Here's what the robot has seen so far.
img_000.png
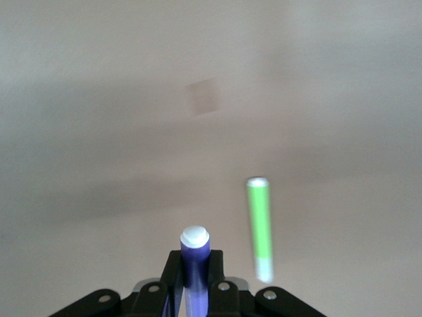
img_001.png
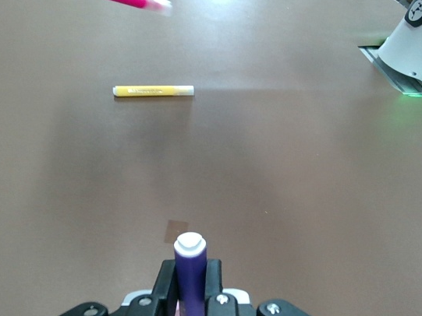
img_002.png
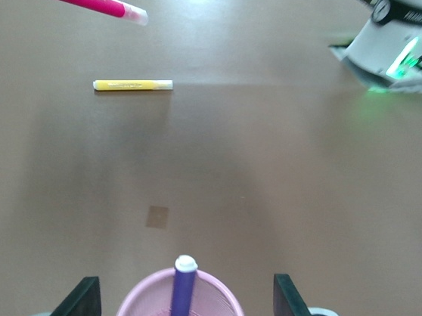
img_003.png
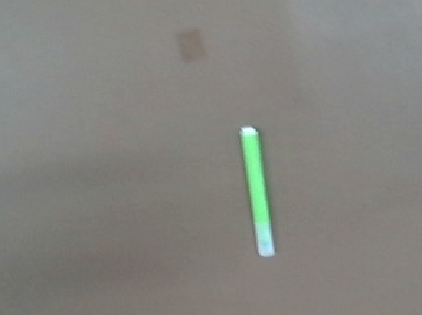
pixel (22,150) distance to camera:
22.9 inches
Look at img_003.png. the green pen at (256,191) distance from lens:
22.3 inches
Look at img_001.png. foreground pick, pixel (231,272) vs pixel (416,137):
Pixel (231,272)
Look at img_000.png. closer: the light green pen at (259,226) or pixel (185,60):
Pixel (185,60)
